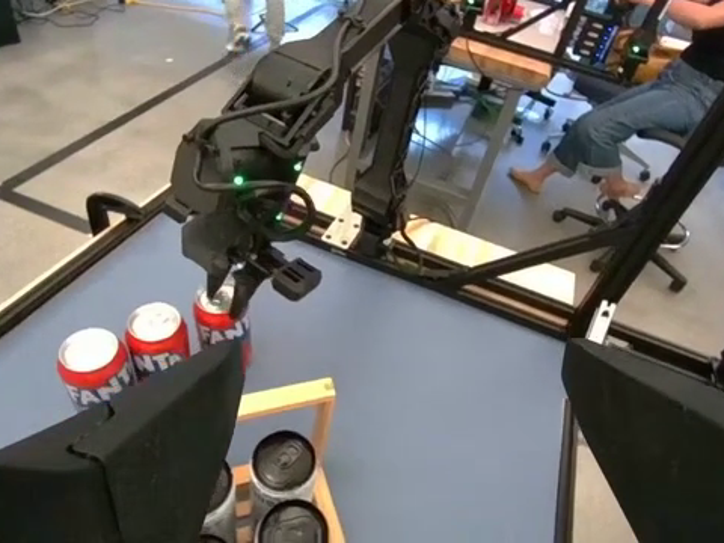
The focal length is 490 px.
The straight-line distance between the surface at <668, 49> and the surface at <11, 214> is 297 cm.
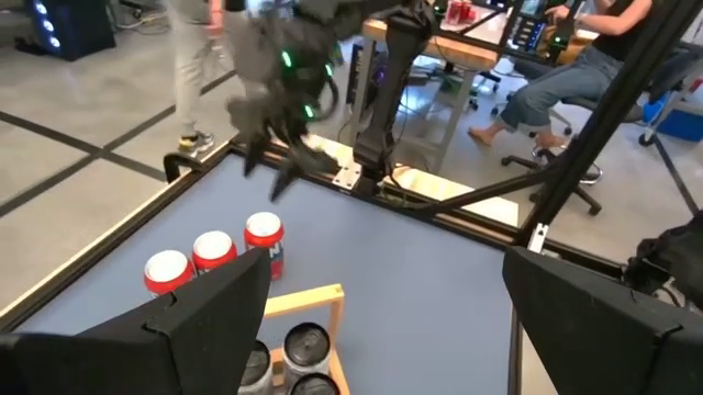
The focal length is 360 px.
The straight-line distance between the surface at <53, 164> and the surface at <135, 244> is 185 cm.
